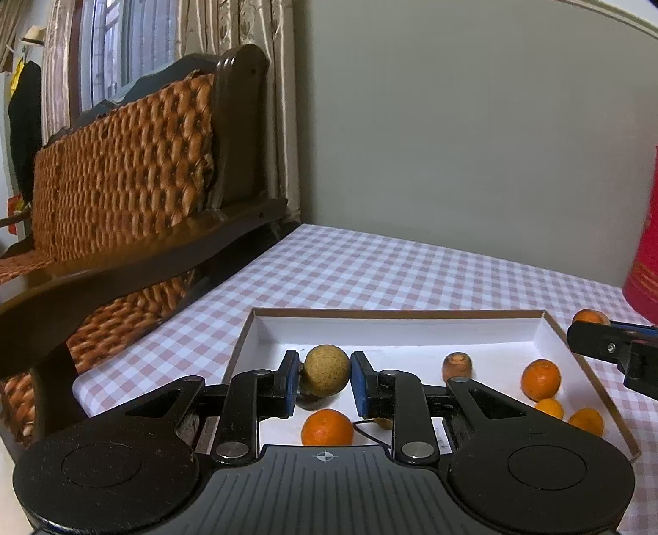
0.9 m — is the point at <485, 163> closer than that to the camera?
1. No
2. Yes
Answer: 2. Yes
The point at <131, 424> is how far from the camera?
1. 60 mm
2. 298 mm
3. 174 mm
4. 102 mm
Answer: 1. 60 mm
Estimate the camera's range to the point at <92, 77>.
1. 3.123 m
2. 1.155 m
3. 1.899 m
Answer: 2. 1.155 m
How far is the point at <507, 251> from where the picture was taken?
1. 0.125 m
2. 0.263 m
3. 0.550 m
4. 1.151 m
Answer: 3. 0.550 m
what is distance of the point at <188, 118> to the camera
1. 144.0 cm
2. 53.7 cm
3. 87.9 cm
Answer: 2. 53.7 cm
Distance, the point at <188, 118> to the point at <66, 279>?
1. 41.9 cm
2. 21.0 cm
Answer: 1. 41.9 cm
